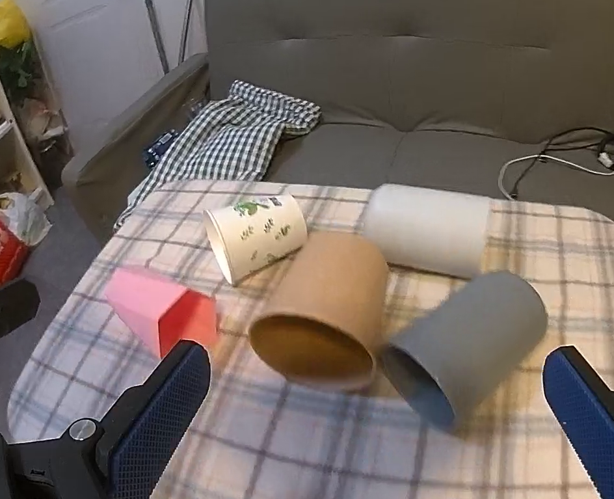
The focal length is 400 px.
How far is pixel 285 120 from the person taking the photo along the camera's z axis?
3.195 feet

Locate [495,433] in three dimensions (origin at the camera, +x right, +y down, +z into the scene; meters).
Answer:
(0.122, 0.127, 0.230)

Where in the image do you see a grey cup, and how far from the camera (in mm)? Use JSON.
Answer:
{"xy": [467, 339], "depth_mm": 217}

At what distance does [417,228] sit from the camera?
0.305 m

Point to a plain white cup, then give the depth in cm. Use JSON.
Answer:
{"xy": [428, 229], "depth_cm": 30.1}

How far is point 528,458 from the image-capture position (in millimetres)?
209

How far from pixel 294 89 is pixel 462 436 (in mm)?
929

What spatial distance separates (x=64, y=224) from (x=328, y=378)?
5.341ft

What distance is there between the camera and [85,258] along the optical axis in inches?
51.36

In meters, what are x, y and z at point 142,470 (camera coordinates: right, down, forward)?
(-0.038, 0.048, 0.073)

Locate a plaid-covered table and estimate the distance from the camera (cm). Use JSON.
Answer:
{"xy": [353, 476], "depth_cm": 23.1}

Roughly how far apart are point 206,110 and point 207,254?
2.075ft

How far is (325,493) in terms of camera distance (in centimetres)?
22.6

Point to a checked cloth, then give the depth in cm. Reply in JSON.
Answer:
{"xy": [236, 138], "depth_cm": 86.8}

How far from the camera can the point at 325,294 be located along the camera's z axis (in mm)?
245

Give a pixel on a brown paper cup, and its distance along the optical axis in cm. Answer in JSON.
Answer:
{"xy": [327, 313], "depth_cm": 23.2}

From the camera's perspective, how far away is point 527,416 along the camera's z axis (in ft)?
0.757

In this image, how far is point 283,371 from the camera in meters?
0.287

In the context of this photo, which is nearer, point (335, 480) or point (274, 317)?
point (335, 480)

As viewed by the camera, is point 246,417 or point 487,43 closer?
point 246,417

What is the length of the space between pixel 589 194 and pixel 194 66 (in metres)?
1.065

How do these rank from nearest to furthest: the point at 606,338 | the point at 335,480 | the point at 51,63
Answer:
the point at 335,480, the point at 606,338, the point at 51,63

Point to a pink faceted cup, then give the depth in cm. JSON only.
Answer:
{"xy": [161, 304], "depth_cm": 28.7}
